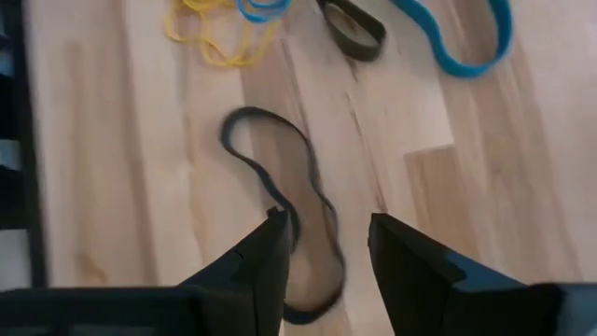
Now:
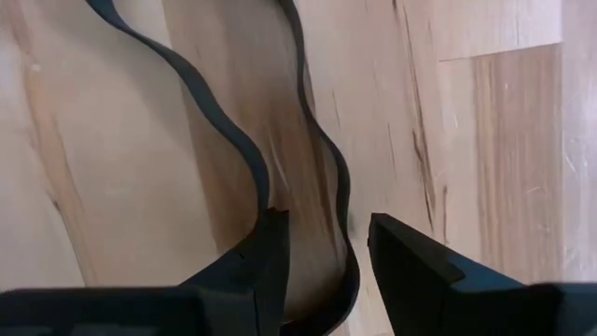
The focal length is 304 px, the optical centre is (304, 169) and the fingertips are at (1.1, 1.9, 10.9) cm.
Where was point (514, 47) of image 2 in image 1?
[427, 146]
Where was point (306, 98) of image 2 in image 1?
[316, 180]
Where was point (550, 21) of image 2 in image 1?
[445, 129]
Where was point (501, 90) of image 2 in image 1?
[424, 172]
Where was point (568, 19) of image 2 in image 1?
[455, 128]
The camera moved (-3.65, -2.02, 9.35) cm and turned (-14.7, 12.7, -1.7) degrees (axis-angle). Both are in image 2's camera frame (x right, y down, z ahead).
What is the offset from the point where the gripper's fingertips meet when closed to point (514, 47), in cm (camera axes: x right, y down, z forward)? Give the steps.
Same point in image 1: (427, 146)
Lens distortion: small
With the camera's turn undone = (427, 146) rotated by (14.7, -12.7, 1.7) degrees = (360, 71)
Shift in x = 360 - 514 = -154 px
Pixels from centre = 360 - 304 = 56 px
Depth = (focal length * move right - pixels from centre * move ahead) / shift = (304 * (-3.65) - 56 * 9.35) / (-154) = (-1109.6 - 523.6) / (-154) = -1633.2 / (-154) = 10.6 cm
Right of the camera = (x - centre x) * depth / focal length = (514 - 304) * 10.6 / 304 = 7.3 cm
Down from the camera = (y - centre y) * depth / focal length = (47 - 169) * 10.6 / 304 = -4.3 cm
Offset = (right, down, depth) - fingertips = (7.3, -4.3, 10.6) - (1.1, 1.9, 10.9) = (6.2, -6.2, -0.3) cm
Is that point where the fingertips would close? no
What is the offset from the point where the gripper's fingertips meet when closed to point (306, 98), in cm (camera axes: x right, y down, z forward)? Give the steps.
Same point in image 1: (316, 180)
Lens distortion: small
With the camera's turn undone = (316, 180) rotated by (14.7, -12.7, 1.7) degrees = (248, 99)
Shift in x = 248 - 306 = -58 px
Pixels from centre = 248 - 304 = -56 px
Depth = (focal length * move right - pixels from centre * move ahead) / shift = (304 * (-3.65) - (-56) * 9.35) / (-58) = (-1109.6 - (-523.6)) / (-58) = -586 / (-58) = 10.1 cm
Right of the camera = (x - centre x) * depth / focal length = (306 - 304) * 10.1 / 304 = 0.1 cm
Down from the camera = (y - centre y) * depth / focal length = (98 - 169) * 10.1 / 304 = -2.4 cm
Offset = (right, down, depth) - fingertips = (0.1, -2.4, 10.1) - (1.1, 1.9, 10.9) = (-1.0, -4.3, -0.8) cm
Is that point where the fingertips would close? no
